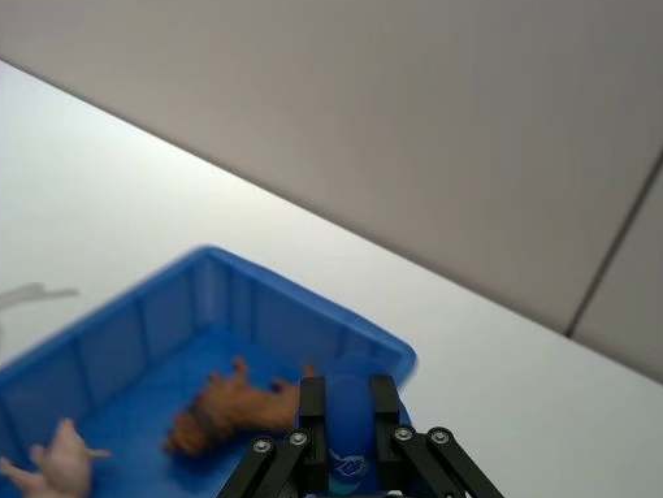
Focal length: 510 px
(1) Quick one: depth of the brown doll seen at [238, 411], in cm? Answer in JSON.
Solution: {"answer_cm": 30.9}
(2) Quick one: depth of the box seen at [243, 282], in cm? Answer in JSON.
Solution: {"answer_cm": 36.2}
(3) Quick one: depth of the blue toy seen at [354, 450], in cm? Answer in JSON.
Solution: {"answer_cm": 15.3}
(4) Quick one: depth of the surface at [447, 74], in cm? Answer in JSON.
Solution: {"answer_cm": 41.8}
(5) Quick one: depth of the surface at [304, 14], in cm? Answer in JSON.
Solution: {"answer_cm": 47.5}
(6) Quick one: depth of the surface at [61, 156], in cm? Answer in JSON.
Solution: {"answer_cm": 59.8}
